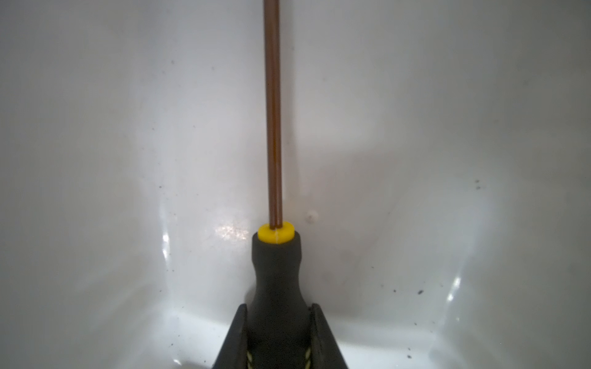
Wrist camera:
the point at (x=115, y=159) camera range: 77 millimetres
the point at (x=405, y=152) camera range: 78 millimetres
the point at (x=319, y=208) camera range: 89 millimetres
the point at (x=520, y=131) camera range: 70 millimetres
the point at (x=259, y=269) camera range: 83 millimetres
